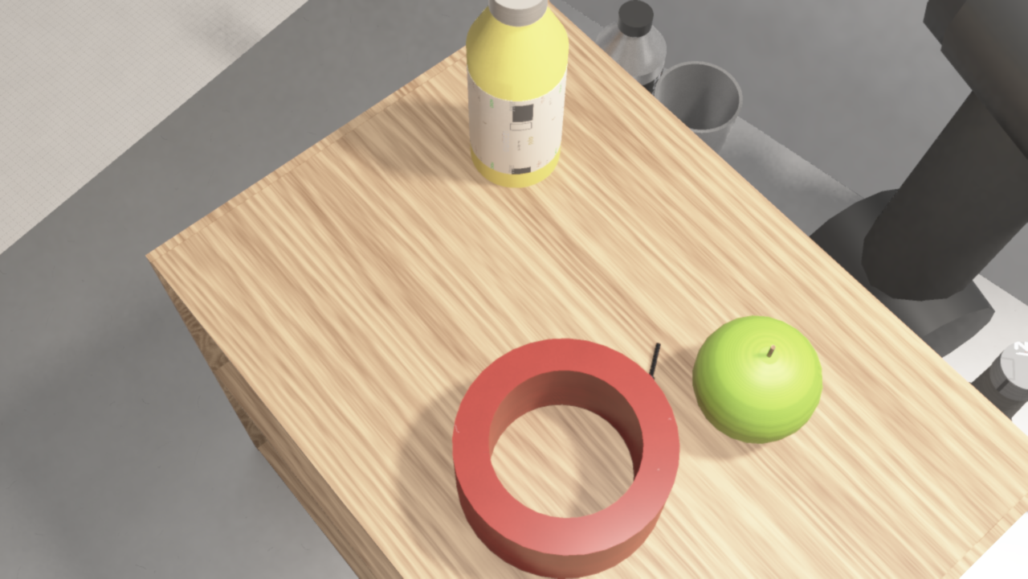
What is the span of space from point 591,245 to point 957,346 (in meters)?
0.36

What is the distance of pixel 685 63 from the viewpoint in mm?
996

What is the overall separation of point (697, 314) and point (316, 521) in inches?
16.25

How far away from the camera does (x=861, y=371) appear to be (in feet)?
2.07

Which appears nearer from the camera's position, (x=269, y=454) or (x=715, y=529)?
(x=715, y=529)

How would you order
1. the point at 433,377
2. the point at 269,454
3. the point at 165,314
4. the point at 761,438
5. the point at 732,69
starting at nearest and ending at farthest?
the point at 761,438 → the point at 433,377 → the point at 269,454 → the point at 165,314 → the point at 732,69

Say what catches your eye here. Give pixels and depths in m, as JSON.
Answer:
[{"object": "bolt", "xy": [654, 359], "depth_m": 0.629}]

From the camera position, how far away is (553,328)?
641 millimetres

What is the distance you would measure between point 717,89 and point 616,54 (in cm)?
9.6

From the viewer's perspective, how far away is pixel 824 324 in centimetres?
64.3

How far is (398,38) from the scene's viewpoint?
3.759 ft

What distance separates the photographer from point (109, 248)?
3.389 feet

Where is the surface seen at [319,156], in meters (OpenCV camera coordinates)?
(-0.118, -0.080, 0.692)

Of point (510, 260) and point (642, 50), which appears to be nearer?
point (510, 260)

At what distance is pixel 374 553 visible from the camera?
0.74m

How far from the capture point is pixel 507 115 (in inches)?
24.34

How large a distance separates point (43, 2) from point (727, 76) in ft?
5.01

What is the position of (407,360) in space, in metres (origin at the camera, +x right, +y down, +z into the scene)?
(-0.059, 0.039, 0.631)
